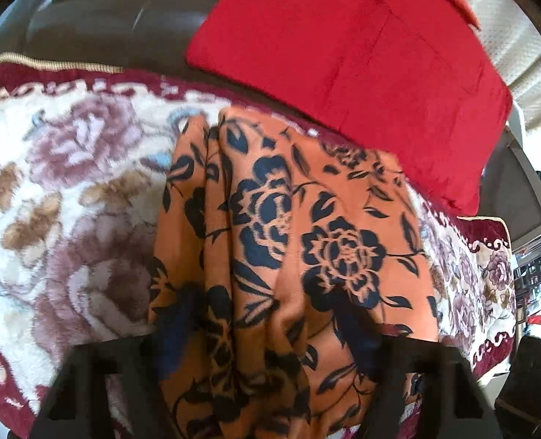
**Which has the larger distance to the camera, point <103, 133> or point <447, 193>? Answer in JSON.**
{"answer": "point <447, 193>"}

**Work out how far point <186, 41> is from the camera's viewpoint. (in inches) Answer in JSON.**
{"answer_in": 9.3}

**Point <392, 65> and point <82, 125>: which of them is farther from the lens? Answer in JSON.**
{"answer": "point <392, 65>"}

**Is point <418, 129> out past 8.6 in from the camera? Answer in JSON.**
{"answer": true}

**Calculate the distance from point <82, 125> to point <103, 133>. (in inches) Answer in JSON.**
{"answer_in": 1.4}

**Give me the range from the camera to point <285, 47>. (in inches) Answer in JSON.**
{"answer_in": 10.8}

